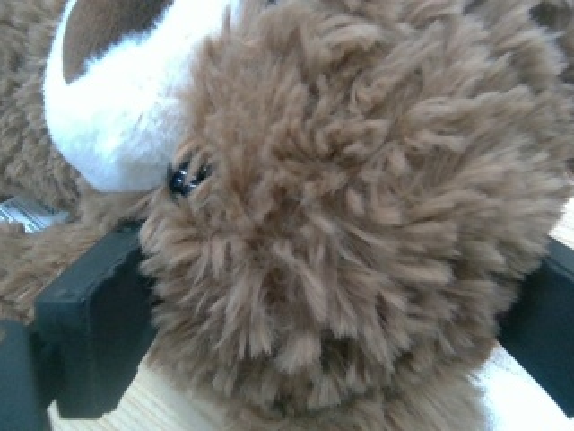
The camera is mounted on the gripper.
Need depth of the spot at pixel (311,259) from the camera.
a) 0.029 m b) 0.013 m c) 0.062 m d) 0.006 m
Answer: c)
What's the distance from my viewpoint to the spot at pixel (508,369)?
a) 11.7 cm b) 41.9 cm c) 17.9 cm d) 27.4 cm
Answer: a)
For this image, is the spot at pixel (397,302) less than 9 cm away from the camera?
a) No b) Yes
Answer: b)
